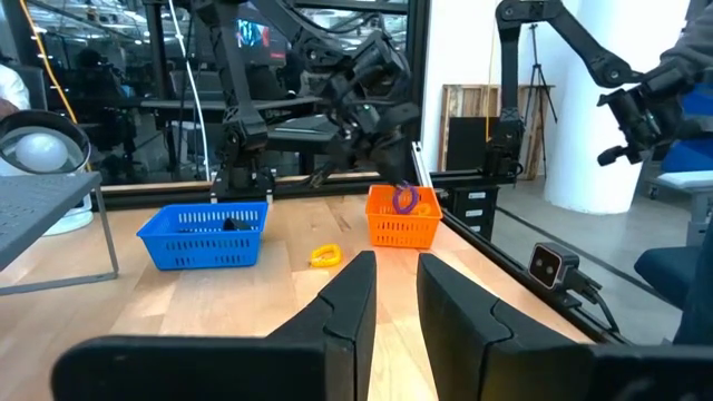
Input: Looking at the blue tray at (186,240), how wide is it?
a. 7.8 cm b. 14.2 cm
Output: b
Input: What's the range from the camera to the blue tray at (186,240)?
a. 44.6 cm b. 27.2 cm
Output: a
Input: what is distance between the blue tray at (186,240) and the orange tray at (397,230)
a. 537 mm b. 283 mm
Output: b
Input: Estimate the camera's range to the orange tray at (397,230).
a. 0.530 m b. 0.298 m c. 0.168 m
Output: a
